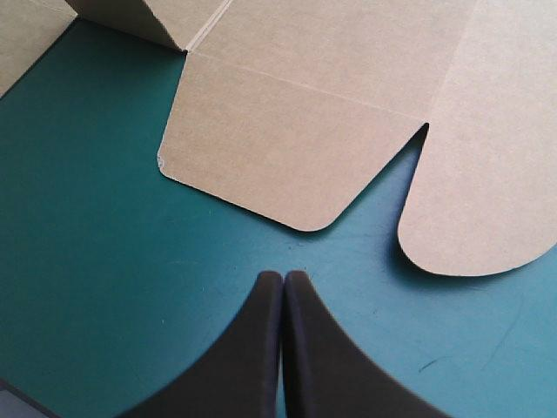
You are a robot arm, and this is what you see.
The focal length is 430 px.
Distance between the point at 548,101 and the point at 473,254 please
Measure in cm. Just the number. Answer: 12.8
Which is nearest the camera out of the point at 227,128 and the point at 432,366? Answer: point at 432,366
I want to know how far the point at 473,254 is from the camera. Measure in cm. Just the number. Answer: 24.1
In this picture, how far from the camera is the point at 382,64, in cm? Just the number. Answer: 31.1
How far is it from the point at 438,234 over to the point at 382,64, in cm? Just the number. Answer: 13.3
